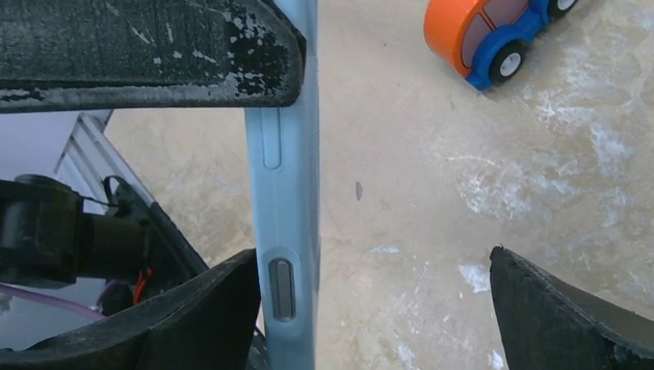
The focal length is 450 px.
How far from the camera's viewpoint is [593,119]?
9.25 inches

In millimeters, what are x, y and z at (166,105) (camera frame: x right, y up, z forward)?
(-27, 14, 82)

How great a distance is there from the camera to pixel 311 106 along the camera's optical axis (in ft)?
0.32

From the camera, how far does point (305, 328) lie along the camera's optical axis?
110 mm

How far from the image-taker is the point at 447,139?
292 millimetres

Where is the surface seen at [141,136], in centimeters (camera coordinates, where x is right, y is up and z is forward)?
(-22.0, 5.7, 57.1)

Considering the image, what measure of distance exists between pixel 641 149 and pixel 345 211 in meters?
0.19

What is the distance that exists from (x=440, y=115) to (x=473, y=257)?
0.10 metres

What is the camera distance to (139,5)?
76mm

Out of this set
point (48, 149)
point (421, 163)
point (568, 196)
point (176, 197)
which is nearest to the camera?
point (568, 196)

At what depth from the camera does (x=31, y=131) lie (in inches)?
25.98

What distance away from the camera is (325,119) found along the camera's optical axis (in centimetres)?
37.1

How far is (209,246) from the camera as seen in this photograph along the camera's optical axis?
43.4 centimetres

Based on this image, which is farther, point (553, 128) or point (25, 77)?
point (553, 128)

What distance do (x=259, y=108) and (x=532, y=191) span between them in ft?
0.67

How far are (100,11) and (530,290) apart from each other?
115 mm

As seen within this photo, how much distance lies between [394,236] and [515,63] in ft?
0.44

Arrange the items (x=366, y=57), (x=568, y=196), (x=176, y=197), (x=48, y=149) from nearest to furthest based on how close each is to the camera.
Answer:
(x=568, y=196)
(x=366, y=57)
(x=176, y=197)
(x=48, y=149)

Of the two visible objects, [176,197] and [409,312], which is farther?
[176,197]

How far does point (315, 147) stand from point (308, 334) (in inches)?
1.81

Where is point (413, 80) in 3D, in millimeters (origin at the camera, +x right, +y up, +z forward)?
(62, 75, 322)

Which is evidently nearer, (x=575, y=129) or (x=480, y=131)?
(x=575, y=129)

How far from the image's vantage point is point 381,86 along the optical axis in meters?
0.34
